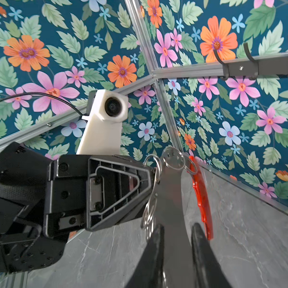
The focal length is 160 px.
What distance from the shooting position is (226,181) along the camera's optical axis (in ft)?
1.889

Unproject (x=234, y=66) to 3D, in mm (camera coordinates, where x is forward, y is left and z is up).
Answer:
(344, -213, 172)

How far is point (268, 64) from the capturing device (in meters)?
0.275

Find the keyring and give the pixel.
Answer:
[157, 174]

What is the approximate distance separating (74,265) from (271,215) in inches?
25.17

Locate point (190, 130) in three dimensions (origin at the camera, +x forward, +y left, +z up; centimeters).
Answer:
(70.9, -21.6, 5.8)

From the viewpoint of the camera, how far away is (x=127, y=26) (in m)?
0.645

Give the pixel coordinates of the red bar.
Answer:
[202, 199]

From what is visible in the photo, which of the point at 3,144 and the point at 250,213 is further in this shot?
the point at 3,144

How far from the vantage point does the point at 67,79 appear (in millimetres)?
619

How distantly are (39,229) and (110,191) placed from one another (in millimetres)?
113

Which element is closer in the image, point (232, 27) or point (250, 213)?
point (232, 27)

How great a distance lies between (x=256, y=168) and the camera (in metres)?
0.470

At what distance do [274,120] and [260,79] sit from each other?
0.344 feet

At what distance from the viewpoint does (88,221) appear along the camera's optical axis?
0.162 meters

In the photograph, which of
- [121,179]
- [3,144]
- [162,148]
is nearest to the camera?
[121,179]

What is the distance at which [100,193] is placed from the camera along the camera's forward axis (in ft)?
0.552

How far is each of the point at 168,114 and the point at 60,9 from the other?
1.697 feet

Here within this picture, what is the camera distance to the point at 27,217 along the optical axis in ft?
0.710
